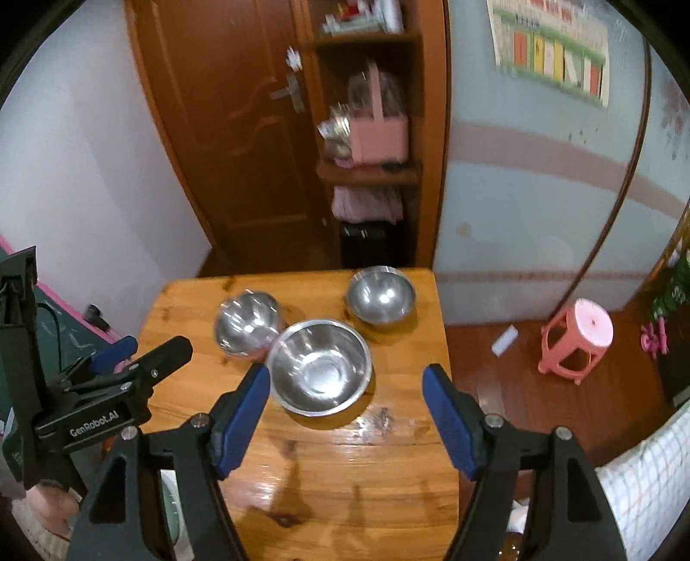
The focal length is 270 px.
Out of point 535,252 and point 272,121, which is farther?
point 272,121

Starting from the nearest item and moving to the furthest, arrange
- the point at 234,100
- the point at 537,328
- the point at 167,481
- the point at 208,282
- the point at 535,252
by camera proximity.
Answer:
the point at 167,481 → the point at 208,282 → the point at 535,252 → the point at 234,100 → the point at 537,328

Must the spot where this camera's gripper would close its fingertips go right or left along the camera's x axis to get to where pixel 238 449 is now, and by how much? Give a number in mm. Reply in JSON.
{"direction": "left", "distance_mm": 40}

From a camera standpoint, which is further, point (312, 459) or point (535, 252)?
point (535, 252)

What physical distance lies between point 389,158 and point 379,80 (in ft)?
0.827

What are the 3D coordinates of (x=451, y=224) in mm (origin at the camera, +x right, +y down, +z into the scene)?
(316, -218, 724)

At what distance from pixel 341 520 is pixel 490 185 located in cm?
80.4

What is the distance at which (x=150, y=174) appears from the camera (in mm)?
985

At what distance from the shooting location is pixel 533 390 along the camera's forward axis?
91.2cm

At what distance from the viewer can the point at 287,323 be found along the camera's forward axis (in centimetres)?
47.2

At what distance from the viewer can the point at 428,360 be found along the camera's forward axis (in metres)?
0.397

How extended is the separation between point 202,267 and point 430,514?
173.0 centimetres

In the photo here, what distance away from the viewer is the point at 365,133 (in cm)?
66.1

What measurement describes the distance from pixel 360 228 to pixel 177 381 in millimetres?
854

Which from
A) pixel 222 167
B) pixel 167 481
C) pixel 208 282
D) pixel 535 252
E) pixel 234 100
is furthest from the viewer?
pixel 222 167

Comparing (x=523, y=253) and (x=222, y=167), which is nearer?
(x=523, y=253)

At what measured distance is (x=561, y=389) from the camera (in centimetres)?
87.5

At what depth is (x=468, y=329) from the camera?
1.150 m

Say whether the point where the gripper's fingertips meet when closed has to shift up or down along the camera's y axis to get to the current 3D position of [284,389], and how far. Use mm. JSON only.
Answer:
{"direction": "down", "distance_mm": 97}

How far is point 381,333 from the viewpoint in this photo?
438mm

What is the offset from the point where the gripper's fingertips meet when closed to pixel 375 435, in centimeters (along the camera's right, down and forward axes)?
(4.0, 15.9, 20.6)

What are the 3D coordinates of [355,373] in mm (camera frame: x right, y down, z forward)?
(14, 112, 375)

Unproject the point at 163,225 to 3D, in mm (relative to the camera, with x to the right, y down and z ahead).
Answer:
(-993, -393, 1148)

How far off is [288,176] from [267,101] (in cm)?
43.6

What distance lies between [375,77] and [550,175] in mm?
564

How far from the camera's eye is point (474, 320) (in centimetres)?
113.0

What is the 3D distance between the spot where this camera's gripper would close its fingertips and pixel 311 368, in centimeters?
29.4
